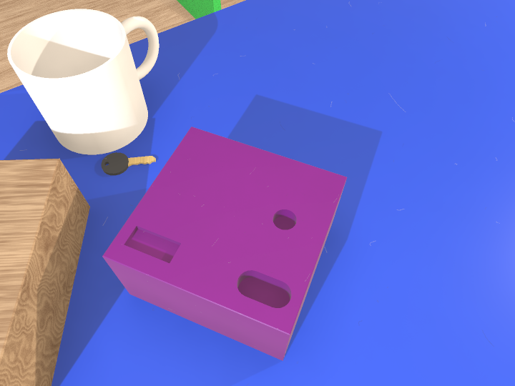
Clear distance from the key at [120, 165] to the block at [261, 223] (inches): 1.7 inches
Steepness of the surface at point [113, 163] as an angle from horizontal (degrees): 0°
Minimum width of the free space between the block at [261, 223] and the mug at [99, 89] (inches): 3.0 inches
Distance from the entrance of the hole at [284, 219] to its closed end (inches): 0.3 inches
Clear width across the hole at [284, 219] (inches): 0.6 inches
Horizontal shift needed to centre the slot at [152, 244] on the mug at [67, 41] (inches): 7.2 inches
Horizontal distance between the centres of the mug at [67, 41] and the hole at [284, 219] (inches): 8.6 inches
